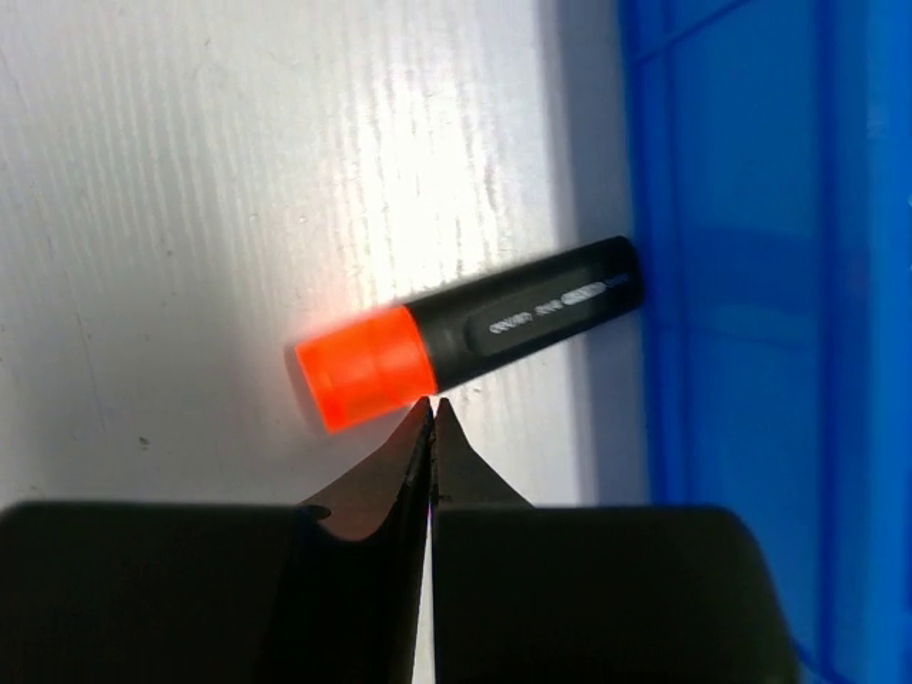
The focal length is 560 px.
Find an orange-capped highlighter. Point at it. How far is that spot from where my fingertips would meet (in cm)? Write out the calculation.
Where the fingertips would meet: pixel (432, 412), depth ≈ 14.9 cm
Orange-capped highlighter: pixel (419, 348), depth ≈ 15.1 cm
Forward = object depth - fingertip depth = 15.1 - 14.9 = 0.2 cm
Right of the fingertips ≈ -0.4 cm
Down from the fingertips ≈ -1.7 cm
Distance = √(forward² + right² + down²) = √(0.2² + (-0.4)² + (-1.7)²) = 1.8 cm
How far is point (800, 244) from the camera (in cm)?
11.8
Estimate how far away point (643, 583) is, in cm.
3.1
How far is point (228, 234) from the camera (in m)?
0.150
